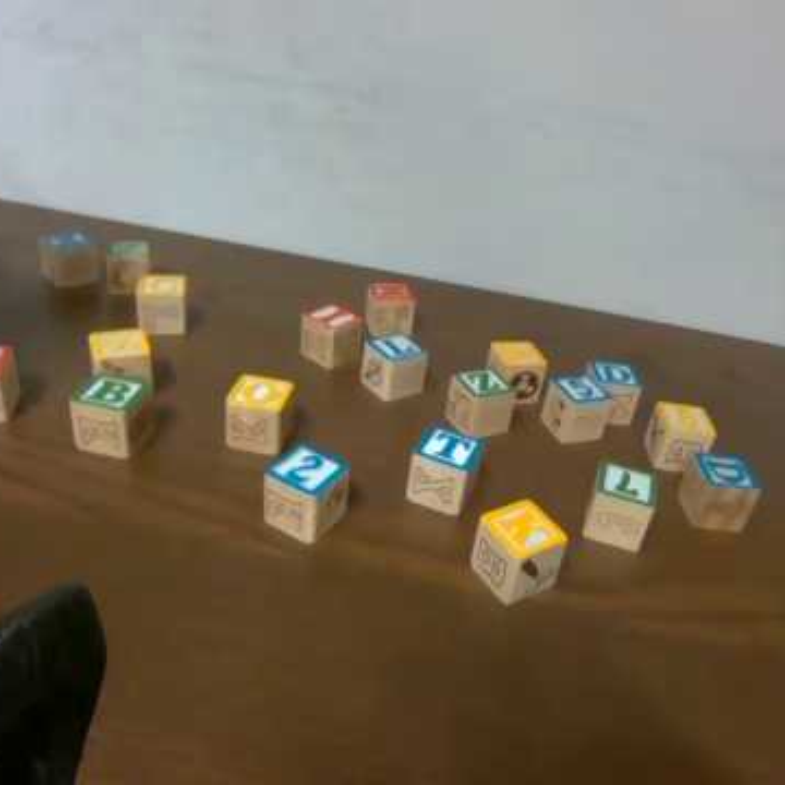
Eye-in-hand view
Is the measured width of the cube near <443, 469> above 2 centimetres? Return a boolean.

true

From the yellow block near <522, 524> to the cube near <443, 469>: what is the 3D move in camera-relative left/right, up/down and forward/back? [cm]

3.5 left, then 2.0 up, then 3.5 forward

